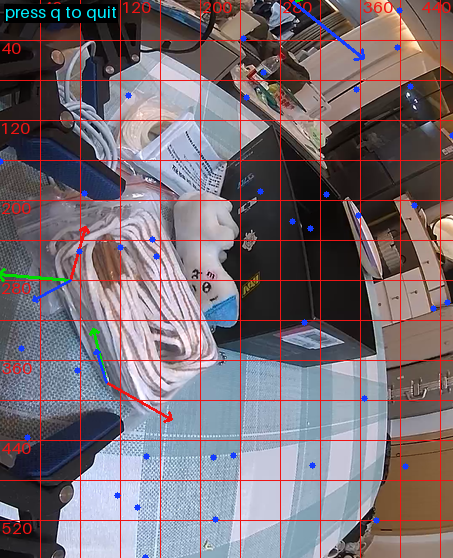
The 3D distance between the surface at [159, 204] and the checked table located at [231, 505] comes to 0.216m.
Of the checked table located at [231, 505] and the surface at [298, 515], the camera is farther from the surface at [298, 515].
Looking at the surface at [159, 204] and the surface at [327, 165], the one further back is the surface at [327, 165].
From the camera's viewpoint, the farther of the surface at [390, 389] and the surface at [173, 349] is the surface at [390, 389].
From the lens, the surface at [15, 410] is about 0.073m away.
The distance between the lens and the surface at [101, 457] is 0.092m.
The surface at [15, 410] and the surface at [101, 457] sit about 0.048m from each other.
